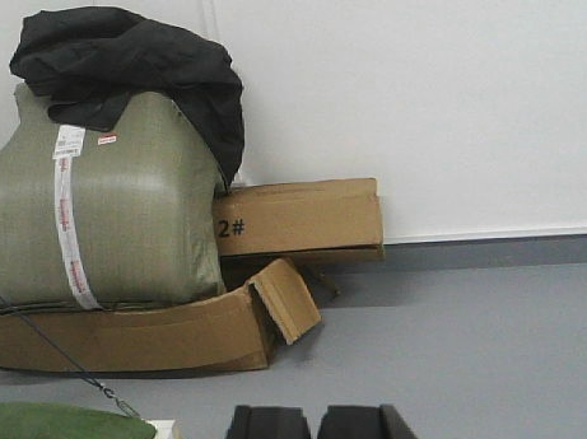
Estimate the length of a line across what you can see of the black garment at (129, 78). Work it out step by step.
True size ≈ 60.7 cm
Edges: (21, 40), (242, 119)
Size in the image = √((242 − 21)² + (119 − 40)²) = 235 px
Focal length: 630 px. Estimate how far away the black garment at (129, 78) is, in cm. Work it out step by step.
Depth = focal length × true size / size in the image = 630 × 60.7 / 235 = 162.7 cm
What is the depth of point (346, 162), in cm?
199.1
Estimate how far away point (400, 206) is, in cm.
204.4
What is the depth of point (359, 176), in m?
2.006
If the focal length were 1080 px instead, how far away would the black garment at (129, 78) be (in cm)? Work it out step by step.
Depth = focal length × true size / size in the image = 1080 × 60.7 / 235 = 279.0 cm
